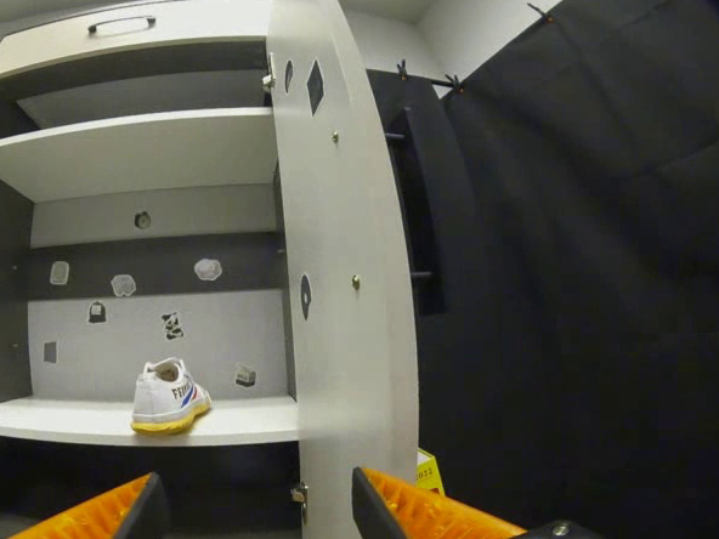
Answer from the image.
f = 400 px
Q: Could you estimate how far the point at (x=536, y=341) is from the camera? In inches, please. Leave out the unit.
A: 35.9
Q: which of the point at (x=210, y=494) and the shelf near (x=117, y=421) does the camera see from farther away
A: point at (x=210, y=494)
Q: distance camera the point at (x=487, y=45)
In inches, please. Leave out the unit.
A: 56.6
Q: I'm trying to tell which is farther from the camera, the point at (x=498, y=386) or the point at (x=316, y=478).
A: point at (x=498, y=386)
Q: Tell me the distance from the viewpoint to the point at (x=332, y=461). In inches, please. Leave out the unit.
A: 10.3
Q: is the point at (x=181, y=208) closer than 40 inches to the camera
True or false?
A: true
